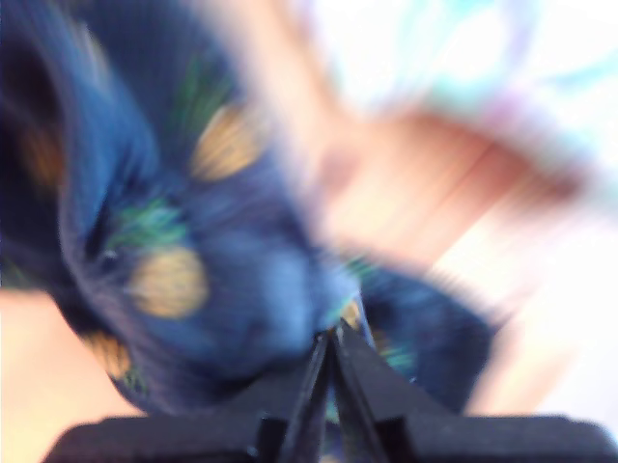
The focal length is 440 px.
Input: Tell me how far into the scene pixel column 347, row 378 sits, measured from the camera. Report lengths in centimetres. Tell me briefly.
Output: Along the camera's viewing axis, pixel column 347, row 378 is 9.7cm out.
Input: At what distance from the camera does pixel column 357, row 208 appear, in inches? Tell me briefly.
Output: Pixel column 357, row 208 sits 8.8in from the camera.
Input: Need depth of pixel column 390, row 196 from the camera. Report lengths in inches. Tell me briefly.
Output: In camera coordinates, pixel column 390, row 196 has a depth of 9.0in.
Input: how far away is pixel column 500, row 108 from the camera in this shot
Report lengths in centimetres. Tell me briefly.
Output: The range from the camera to pixel column 500, row 108 is 25.0cm.
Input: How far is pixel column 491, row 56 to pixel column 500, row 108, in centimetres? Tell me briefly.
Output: The Euclidean distance from pixel column 491, row 56 to pixel column 500, row 108 measures 3.0cm.
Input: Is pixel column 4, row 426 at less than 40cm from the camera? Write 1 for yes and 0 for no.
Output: 1
